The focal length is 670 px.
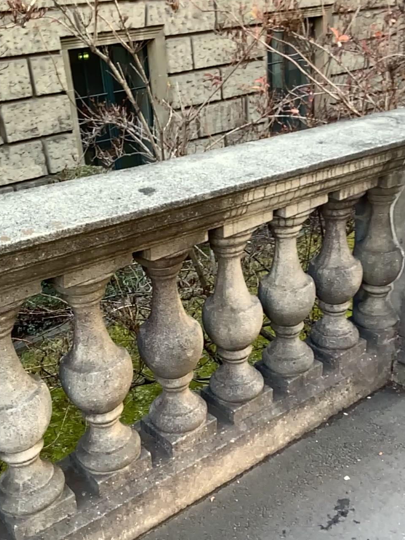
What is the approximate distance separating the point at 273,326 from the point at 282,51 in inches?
50.5

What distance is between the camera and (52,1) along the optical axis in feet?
7.23

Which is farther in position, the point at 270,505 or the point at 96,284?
the point at 270,505

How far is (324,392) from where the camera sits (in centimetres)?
244

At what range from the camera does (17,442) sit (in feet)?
5.57

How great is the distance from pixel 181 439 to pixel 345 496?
1.85ft

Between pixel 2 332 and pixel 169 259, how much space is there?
0.49 m

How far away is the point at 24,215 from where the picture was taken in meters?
1.52

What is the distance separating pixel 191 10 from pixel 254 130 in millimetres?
543

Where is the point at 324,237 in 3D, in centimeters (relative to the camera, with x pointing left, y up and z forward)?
(-44, 12, 238)

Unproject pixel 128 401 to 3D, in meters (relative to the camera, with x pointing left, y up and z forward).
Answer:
(0.28, -0.50, 2.52)

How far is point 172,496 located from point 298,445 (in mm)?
548

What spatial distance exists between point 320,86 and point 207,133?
55 centimetres

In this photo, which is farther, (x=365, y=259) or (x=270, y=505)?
(x=365, y=259)

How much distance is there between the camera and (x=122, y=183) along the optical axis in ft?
5.48

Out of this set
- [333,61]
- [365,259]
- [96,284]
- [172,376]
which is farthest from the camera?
[333,61]

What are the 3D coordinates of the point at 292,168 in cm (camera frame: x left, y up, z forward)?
(-26, 29, 192)

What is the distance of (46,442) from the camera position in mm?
1847

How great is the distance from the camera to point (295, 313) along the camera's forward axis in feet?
7.56

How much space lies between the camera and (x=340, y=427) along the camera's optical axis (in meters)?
2.48

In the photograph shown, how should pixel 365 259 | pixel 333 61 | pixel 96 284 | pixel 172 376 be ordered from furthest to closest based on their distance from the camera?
pixel 333 61, pixel 365 259, pixel 172 376, pixel 96 284

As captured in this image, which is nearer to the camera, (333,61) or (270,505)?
(270,505)

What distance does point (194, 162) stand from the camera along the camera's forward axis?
190 centimetres
